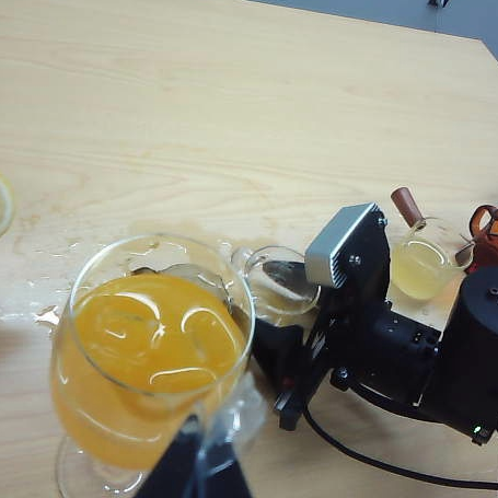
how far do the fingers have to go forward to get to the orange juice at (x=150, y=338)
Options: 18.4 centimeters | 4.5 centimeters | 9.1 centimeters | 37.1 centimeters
9.1 centimeters

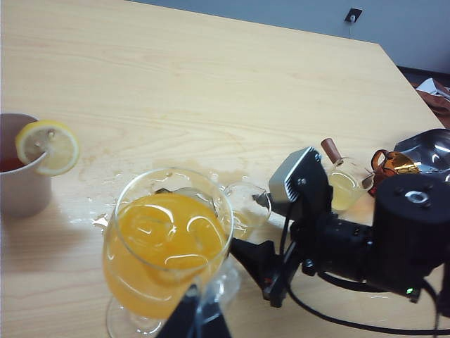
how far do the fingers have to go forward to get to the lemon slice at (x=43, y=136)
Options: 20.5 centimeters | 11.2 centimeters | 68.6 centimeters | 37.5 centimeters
20.5 centimeters

